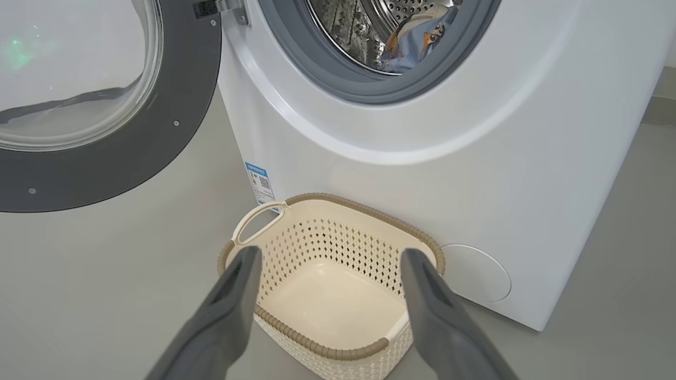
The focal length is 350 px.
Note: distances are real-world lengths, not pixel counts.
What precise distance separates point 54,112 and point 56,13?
0.346ft

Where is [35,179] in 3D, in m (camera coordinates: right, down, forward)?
(-0.371, -0.014, 0.405)

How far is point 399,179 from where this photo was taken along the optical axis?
45.5cm

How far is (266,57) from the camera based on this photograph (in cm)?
49.7

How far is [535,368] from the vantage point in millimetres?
428

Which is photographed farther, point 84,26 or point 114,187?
point 114,187

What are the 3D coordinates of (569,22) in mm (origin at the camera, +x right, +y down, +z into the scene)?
(176, -127, 273)

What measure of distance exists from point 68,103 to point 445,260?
502 millimetres

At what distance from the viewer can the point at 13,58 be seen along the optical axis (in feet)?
1.080

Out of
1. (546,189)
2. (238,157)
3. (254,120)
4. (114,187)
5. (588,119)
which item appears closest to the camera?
(588,119)

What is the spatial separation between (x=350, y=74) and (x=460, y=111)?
0.161 meters

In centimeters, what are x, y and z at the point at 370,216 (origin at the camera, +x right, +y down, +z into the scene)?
(4.8, 3.9, 51.6)

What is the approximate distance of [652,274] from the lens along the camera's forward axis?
1.713 ft

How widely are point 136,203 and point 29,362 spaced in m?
0.413

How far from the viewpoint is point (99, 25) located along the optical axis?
0.370 metres

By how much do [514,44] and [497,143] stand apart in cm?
9.0

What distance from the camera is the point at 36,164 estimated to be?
398 millimetres

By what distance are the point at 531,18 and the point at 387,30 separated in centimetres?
33.7

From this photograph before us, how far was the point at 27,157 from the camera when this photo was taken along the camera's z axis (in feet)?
1.272

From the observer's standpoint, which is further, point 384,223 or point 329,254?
point 329,254

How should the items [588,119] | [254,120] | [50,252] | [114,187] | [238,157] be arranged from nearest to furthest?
1. [588,119]
2. [114,187]
3. [254,120]
4. [50,252]
5. [238,157]

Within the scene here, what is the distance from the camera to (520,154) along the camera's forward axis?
34.3 cm

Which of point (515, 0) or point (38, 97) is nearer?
point (515, 0)
